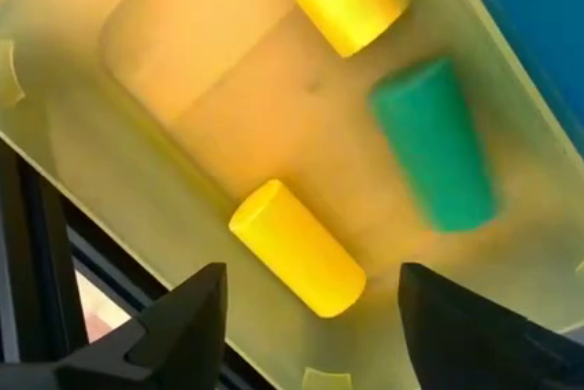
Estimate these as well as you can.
[request] Okay, and how long is the green cylinder? Give it in cm. Digits only.
[reply] 6.6
[request] nearer the camera? the green cylinder or the yellow tray
[reply] green cylinder
